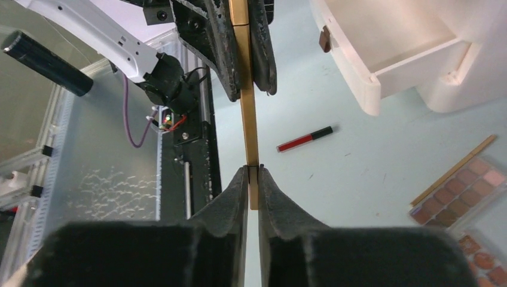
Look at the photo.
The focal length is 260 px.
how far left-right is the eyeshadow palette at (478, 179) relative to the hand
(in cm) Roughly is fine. right: 31 cm
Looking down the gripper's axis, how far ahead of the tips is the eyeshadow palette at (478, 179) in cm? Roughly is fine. ~10 cm
